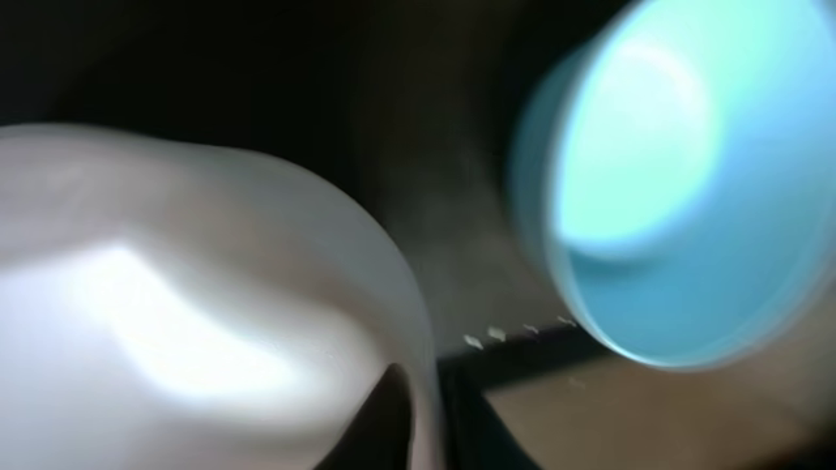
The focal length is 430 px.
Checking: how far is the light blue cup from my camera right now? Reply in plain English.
It's 168 millimetres away.
